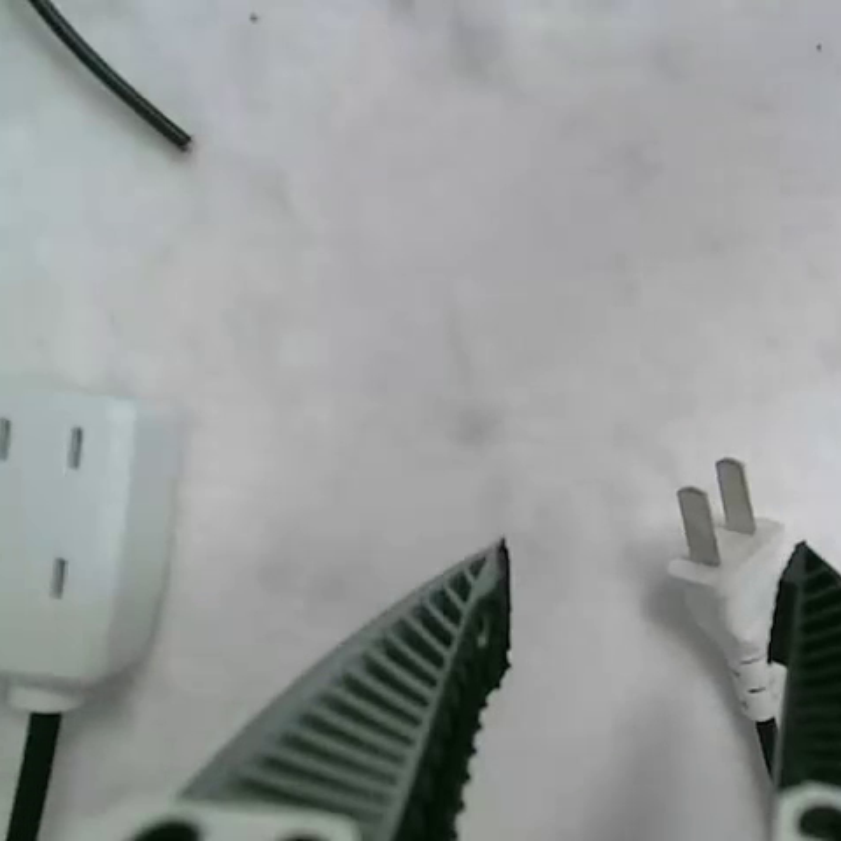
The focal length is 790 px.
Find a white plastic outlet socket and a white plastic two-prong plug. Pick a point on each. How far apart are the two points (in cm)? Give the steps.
White plastic outlet socket: at (65, 528), depth ≈ 15.1 cm
White plastic two-prong plug: at (729, 587), depth ≈ 16.1 cm
Offset in the image plane ≈ 12.9 cm
Depth offset = 16.1 - 15.1 = 1.0 cm
Straight-line distance = √(offset in the image plane² + depth offset²) = √(12.9² + 1.0²) = 12.9 cm
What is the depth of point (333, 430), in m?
0.16
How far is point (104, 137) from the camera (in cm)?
15.5
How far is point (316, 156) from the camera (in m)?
0.16
